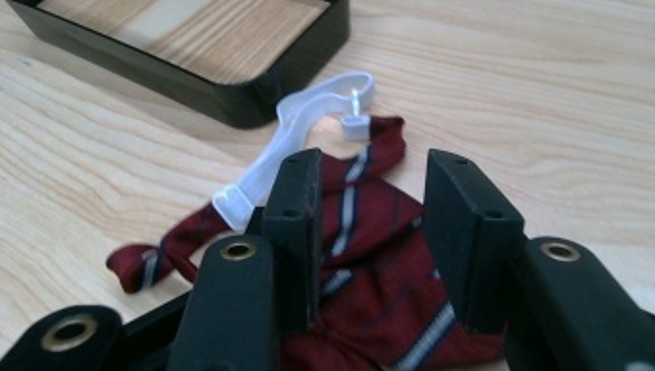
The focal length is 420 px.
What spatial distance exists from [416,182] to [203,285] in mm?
129

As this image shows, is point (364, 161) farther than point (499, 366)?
Yes

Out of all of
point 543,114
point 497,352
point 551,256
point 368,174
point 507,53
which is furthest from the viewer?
point 507,53

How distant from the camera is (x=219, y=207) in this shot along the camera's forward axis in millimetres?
154

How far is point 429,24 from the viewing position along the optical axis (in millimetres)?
232

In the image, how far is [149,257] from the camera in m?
0.17

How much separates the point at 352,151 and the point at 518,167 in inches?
2.82

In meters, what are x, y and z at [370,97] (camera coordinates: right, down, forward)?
(0.020, -0.041, 0.196)

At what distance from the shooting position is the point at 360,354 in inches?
5.47

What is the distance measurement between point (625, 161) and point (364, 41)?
5.47 inches

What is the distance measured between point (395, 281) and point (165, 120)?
141mm

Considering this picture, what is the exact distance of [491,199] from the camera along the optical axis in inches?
3.01

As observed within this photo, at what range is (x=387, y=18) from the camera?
23.9 cm

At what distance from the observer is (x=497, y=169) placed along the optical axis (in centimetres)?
17.6

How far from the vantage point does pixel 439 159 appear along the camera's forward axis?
92 millimetres

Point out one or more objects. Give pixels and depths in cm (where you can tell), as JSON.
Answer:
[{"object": "striped tie", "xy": [366, 257]}, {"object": "black tray", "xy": [250, 99], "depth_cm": 18.6}]

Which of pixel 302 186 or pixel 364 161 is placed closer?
pixel 302 186

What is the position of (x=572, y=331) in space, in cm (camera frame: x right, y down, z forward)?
(3.1, 1.9, 5.3)
